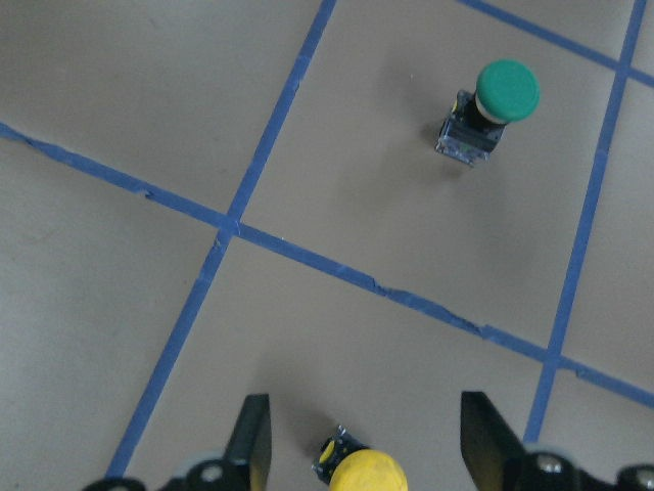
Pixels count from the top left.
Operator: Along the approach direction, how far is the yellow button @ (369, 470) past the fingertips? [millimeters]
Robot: Approximately 76 millimeters.
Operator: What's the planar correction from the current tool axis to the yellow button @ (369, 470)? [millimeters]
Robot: Right: 9 millimeters, down: 66 millimeters.
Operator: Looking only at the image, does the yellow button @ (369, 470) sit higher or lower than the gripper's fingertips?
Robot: Lower.
